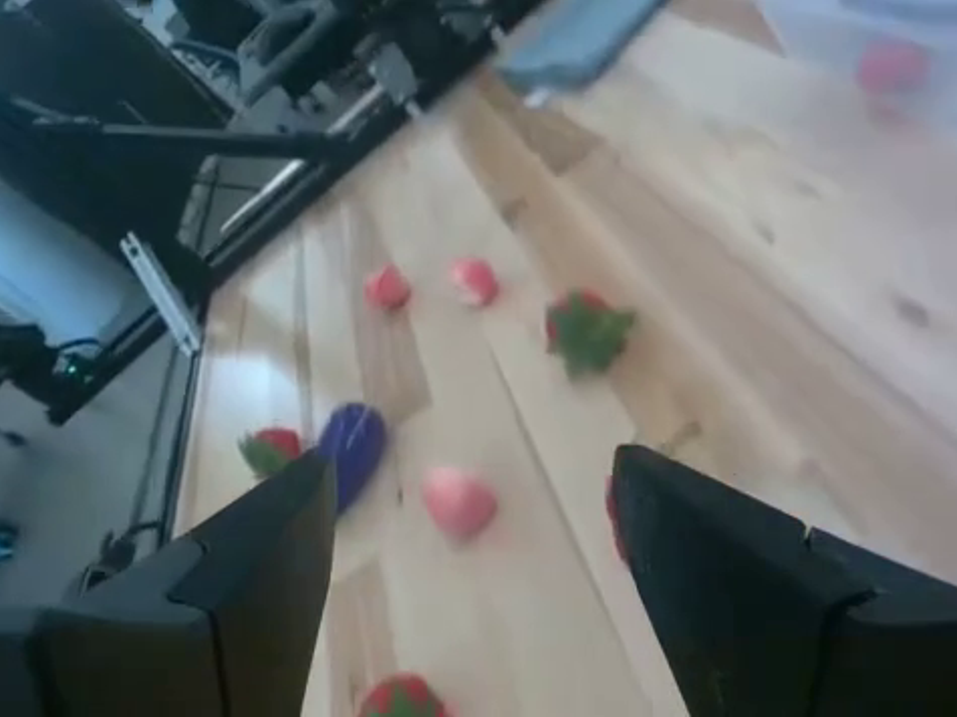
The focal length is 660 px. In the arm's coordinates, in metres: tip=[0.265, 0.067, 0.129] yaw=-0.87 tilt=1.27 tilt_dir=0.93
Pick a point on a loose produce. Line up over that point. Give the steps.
Loose produce: pixel (458, 504)
Where the gripper would land: below the picture
Error right in the picture ≈ -0.084 m
Error up in the picture ≈ 0.104 m
Picture right, in the arm's axes = (cos(yaw), sin(yaw)) = (cos(-0.87), sin(-0.87)) = (0.645, -0.764)
Picture up, in the arm's axes = (-sin(yaw), cos(yaw)) = (0.764, 0.645)
Move = error right × picture right + error up × picture up = -0.084 × (0.645, -0.764) + 0.104 × (0.764, 0.645) = (0.025, 0.131) m
New position = tip + move = (0.265, 0.067) + (0.025, 0.131) = (0.290, 0.198) m
Distance to move = √(0.025² + 0.131²) = 0.133 m
Lined up before moving (within 0.02 m)? 0.133 ≥ 0.02, so no
